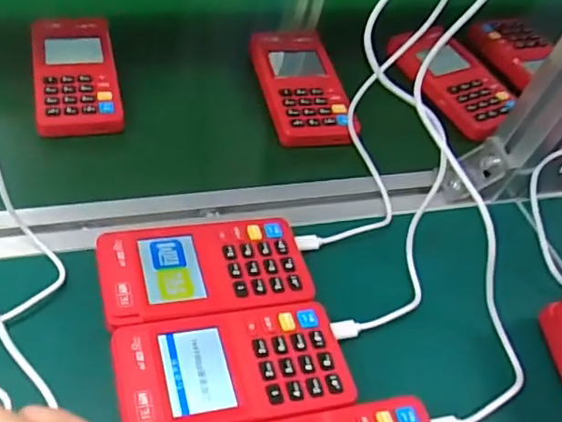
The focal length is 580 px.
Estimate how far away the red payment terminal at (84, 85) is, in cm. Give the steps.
Edge pixels: (79, 18), (79, 136)
Real span: about 10.1 cm
Apparent span = 136 - 18 = 118 px
Depth = focal length * real span / apparent span = 580 * 10.1 / 118 = 49.6 cm
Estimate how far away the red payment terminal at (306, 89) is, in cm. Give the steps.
Edge pixels: (283, 32), (322, 146)
Real span: about 10.7 cm
Apparent span = sqrt((322 - 283)^2 + (146 - 32)^2) = 120 px
Depth = focal length * real span / apparent span = 580 * 10.7 / 120 = 51.7 cm
